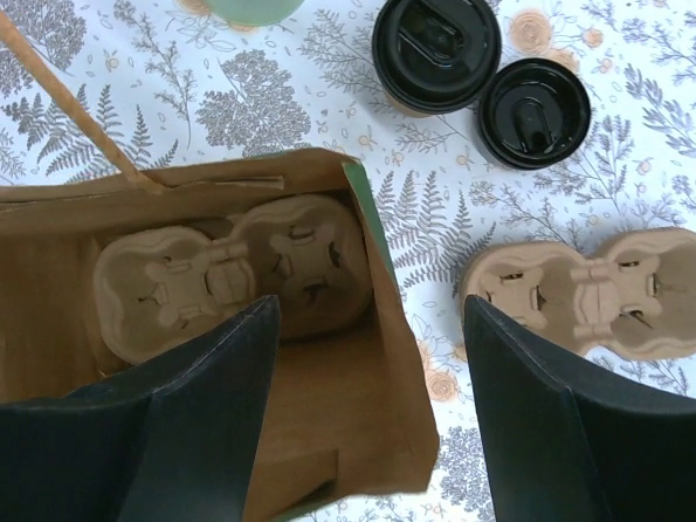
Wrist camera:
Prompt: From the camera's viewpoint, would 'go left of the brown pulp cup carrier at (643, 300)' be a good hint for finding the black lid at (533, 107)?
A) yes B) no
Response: A) yes

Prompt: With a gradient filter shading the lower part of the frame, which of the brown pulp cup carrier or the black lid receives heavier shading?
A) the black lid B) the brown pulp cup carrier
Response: B) the brown pulp cup carrier

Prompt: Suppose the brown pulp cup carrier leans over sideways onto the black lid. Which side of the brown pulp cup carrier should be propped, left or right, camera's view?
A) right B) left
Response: B) left

